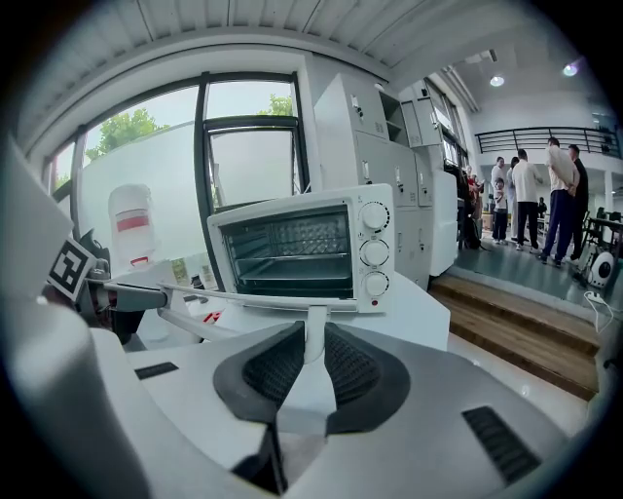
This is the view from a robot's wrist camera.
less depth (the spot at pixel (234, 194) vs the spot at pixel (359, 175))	The spot at pixel (359, 175)
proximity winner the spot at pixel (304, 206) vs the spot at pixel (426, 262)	The spot at pixel (304, 206)
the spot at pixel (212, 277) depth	119.9 cm
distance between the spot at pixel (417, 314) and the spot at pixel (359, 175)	69.5 cm
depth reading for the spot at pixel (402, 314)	29.0 cm
